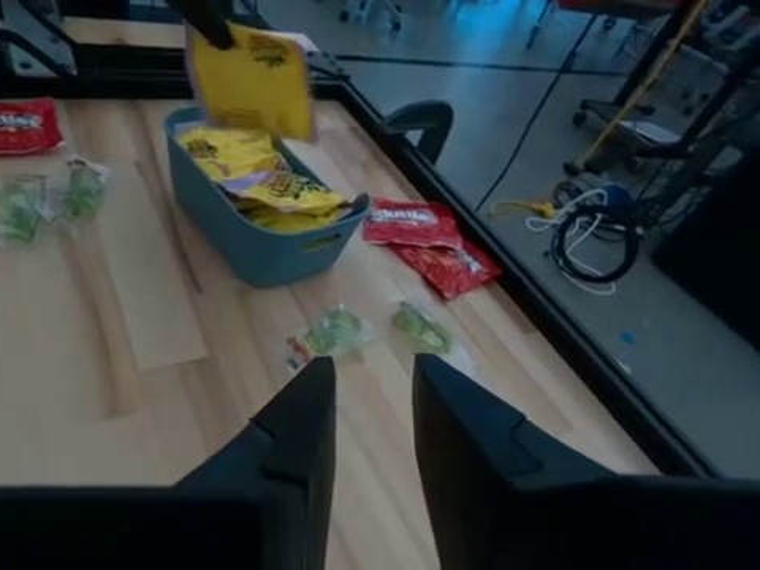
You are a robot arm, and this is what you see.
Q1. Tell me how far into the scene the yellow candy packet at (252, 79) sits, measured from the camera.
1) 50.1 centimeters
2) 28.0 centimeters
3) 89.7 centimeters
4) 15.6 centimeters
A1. 2

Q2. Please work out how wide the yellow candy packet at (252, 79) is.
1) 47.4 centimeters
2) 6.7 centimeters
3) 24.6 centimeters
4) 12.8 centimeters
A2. 2

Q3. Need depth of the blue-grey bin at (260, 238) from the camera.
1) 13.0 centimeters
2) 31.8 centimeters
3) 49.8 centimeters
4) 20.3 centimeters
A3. 2

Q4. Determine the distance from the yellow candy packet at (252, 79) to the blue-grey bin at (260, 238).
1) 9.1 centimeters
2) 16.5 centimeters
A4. 1

